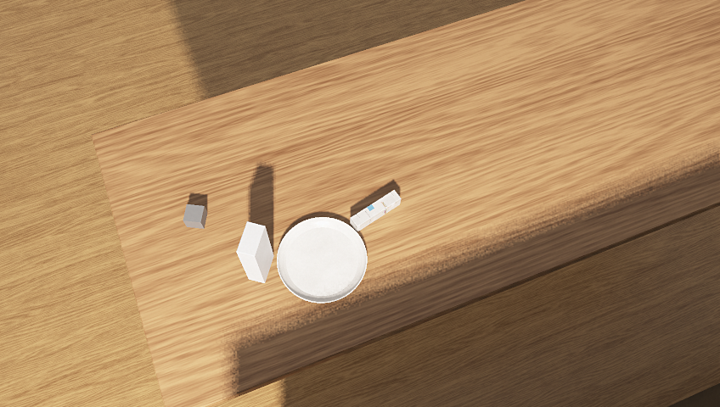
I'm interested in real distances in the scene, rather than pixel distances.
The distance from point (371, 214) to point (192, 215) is 28.4 centimetres.
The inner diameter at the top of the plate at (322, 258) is 13.9 centimetres.
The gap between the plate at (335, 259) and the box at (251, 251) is 0.7 centimetres.
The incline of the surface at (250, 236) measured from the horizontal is 0 degrees.
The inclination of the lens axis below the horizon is 67 degrees.
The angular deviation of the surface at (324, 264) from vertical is 90 degrees.
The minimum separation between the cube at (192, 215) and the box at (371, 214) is 23.3 centimetres.
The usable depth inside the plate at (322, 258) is 1.0 centimetres.
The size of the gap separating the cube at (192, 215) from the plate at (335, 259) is 12.8 centimetres.
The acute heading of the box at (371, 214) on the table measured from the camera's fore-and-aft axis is 51 degrees.
